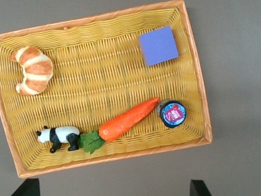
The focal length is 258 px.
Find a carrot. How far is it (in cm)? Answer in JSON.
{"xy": [127, 120], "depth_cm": 52.9}
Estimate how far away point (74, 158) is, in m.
0.521
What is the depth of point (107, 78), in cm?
55.1
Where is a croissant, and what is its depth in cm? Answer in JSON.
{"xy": [34, 70], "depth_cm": 50.0}
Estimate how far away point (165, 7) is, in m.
0.486
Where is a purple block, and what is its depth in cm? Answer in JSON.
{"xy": [158, 45], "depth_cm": 48.4}
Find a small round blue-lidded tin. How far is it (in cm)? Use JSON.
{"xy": [173, 113], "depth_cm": 47.2}
